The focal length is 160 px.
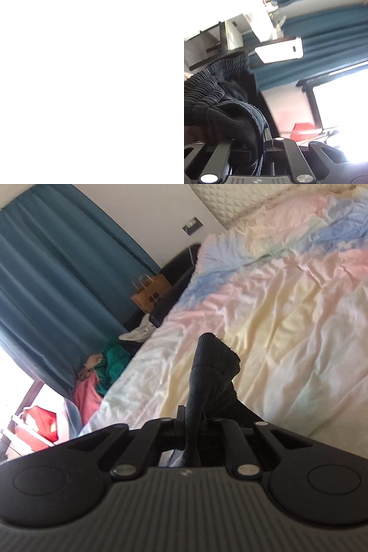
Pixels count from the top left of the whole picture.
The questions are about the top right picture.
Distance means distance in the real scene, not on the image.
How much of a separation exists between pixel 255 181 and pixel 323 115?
6.333 feet

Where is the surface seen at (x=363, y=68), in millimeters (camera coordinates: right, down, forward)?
(1138, -294, 1872)

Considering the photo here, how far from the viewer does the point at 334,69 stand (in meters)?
1.843

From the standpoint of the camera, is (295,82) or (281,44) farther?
(295,82)

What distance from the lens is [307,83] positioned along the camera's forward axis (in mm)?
1917

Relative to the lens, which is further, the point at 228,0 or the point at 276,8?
the point at 276,8

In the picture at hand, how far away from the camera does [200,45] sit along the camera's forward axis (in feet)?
5.070

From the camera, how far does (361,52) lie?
1.728 m

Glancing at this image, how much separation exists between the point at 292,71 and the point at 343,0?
3.834ft

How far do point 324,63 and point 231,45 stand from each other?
1.030 meters

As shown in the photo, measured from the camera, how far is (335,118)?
1859mm

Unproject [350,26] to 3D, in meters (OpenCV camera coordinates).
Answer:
(0.969, -0.825, 1.824)

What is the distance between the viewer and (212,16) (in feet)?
3.170

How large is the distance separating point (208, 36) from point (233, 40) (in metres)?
0.553

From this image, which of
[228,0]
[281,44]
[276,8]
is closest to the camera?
[228,0]

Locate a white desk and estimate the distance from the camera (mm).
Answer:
(203, 5), 837 mm

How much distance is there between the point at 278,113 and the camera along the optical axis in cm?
183.6

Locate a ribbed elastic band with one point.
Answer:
(212, 99)

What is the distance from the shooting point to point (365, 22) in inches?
70.63

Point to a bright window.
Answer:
(358, 105)
